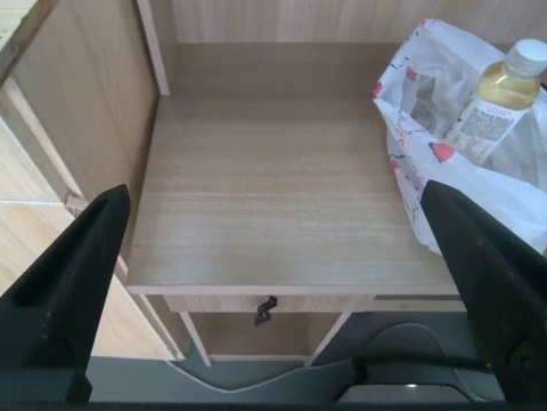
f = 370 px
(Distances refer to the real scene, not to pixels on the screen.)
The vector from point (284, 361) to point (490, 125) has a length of 32.6in.
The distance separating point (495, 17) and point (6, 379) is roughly 32.9in.
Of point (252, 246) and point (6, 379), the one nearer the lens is point (6, 379).
